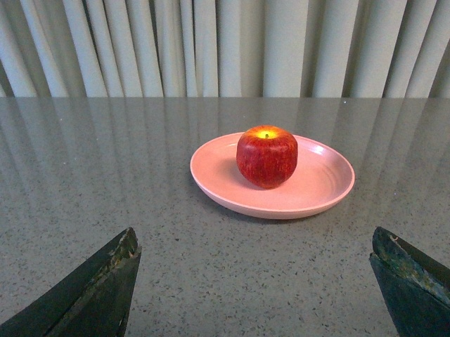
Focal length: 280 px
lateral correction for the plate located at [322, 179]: right
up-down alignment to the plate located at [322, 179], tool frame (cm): 11.3 down
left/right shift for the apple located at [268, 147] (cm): 3.7 right
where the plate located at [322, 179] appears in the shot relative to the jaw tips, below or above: above
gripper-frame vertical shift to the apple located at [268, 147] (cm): 5.7 down
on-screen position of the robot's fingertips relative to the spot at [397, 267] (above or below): above
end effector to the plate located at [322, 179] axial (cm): 22.2
